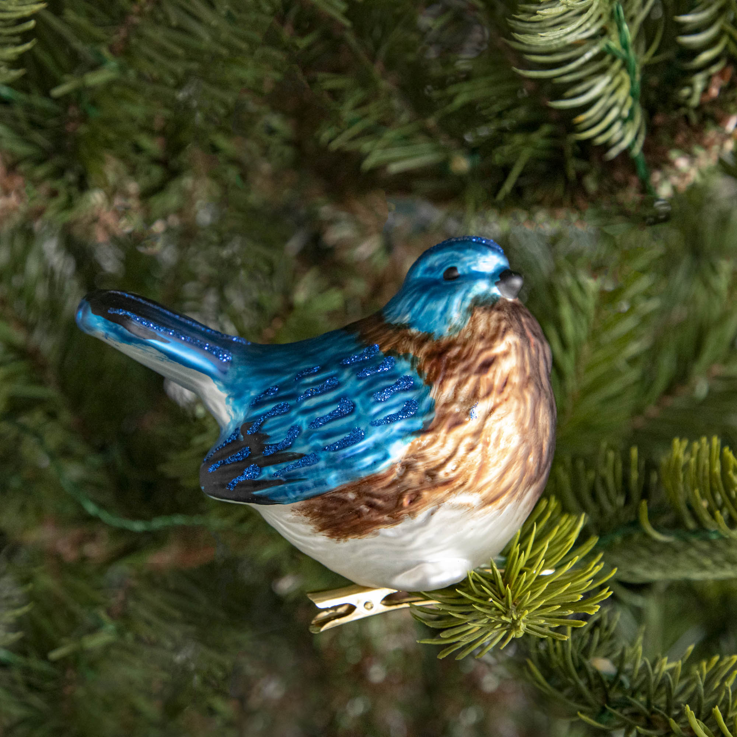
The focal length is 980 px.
Give me the depth of the glass bird ornament. Use centimetres. Just the number.
=> 20.4
Need to know how long the glass bird ornament is before moving on. Use centimetres. Just the number.
=> 10.5
